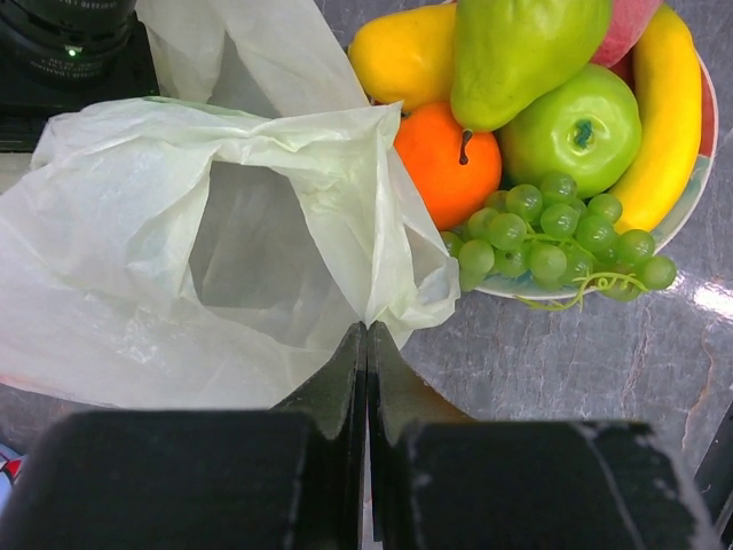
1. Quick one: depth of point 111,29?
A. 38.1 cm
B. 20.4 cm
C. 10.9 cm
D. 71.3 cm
B. 20.4 cm
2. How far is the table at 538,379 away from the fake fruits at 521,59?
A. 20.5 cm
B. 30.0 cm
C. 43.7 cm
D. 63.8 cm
A. 20.5 cm
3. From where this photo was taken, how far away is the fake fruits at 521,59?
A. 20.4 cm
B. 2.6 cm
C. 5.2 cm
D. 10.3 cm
A. 20.4 cm
